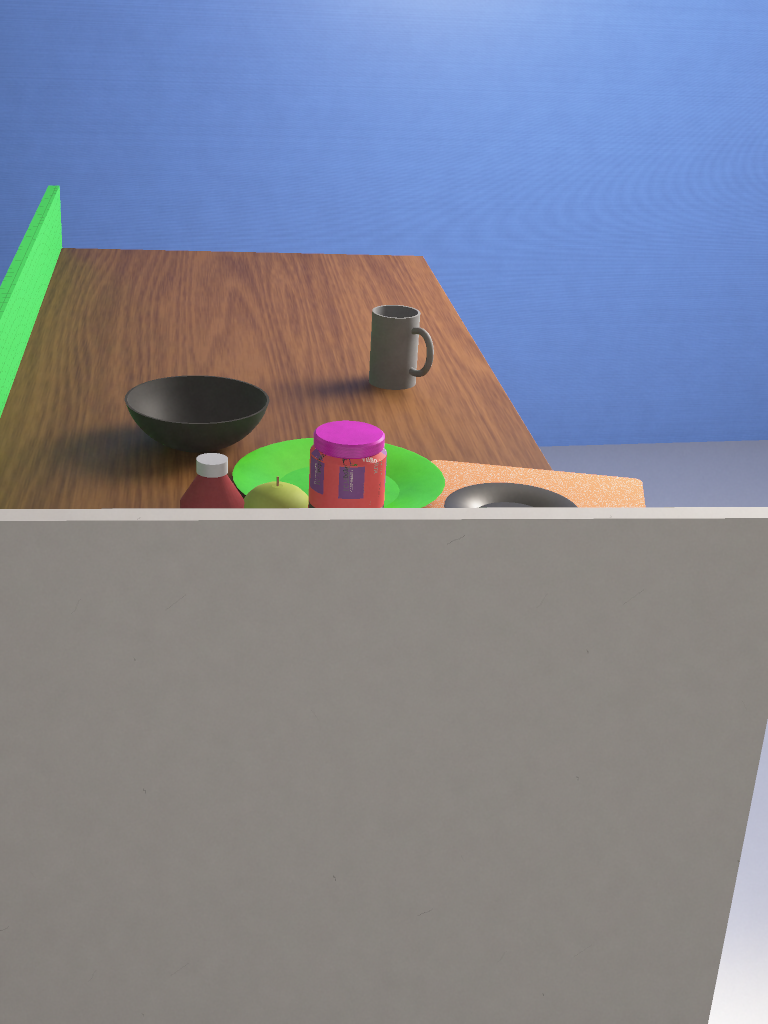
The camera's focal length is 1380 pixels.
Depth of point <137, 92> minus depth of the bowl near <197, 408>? 1.78 meters.
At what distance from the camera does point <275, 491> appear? 1.43 meters.
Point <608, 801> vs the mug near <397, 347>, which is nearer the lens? Point <608, 801>.
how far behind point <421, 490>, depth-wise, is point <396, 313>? 0.38 meters.
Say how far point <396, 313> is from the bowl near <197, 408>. 0.35 meters.
